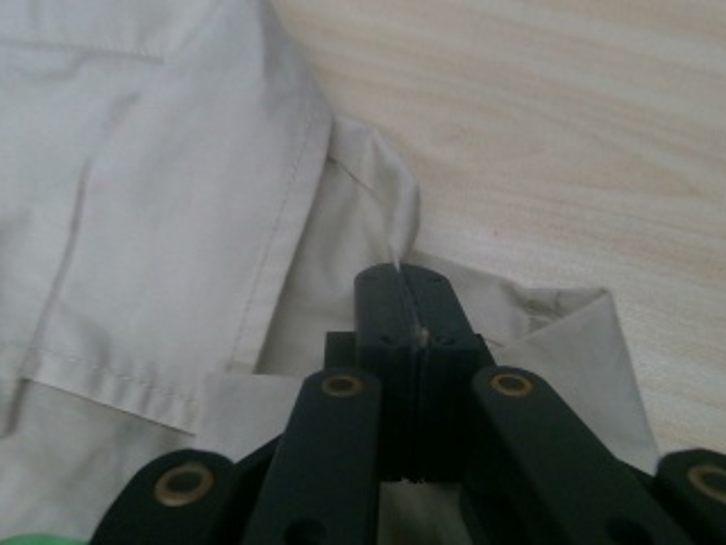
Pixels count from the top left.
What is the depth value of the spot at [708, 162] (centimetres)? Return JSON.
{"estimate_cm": 12.8}
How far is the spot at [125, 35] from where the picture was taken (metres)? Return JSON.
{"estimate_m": 0.123}
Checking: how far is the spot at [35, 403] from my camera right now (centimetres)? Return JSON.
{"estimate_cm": 9.4}
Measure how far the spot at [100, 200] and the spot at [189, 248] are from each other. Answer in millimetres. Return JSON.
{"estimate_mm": 29}
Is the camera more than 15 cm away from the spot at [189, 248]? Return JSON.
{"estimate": false}
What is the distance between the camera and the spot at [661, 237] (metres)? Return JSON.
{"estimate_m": 0.123}
